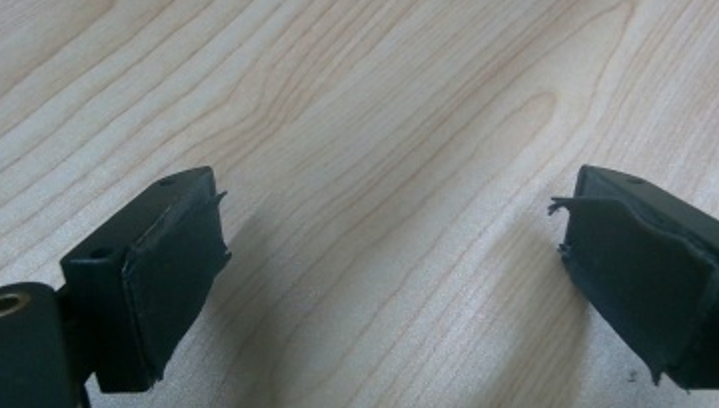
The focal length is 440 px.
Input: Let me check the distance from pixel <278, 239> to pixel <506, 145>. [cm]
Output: Approximately 6.4 cm.
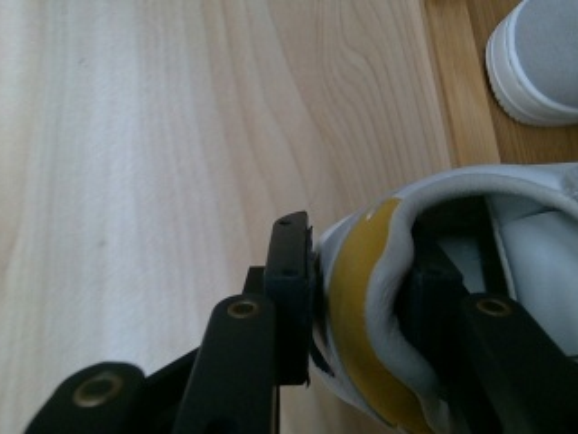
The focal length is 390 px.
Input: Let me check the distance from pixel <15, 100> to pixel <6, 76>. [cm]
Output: Approximately 1.1 cm.
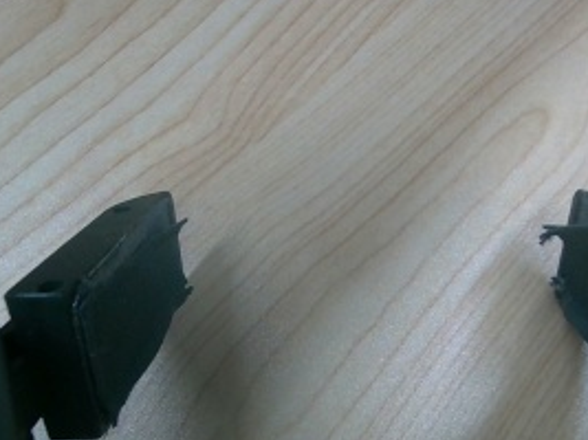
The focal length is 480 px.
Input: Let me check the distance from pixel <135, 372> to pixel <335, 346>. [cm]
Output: Approximately 3.9 cm.
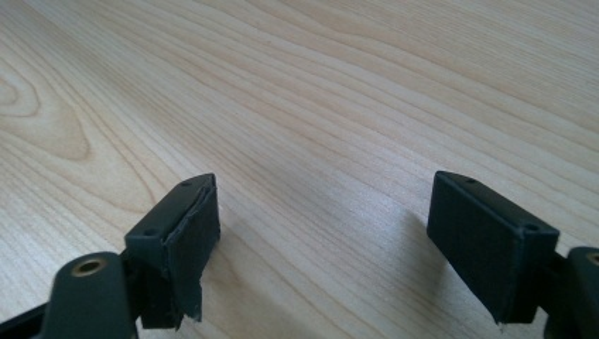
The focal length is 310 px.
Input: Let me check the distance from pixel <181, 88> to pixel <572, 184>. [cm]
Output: Approximately 17.3 cm.
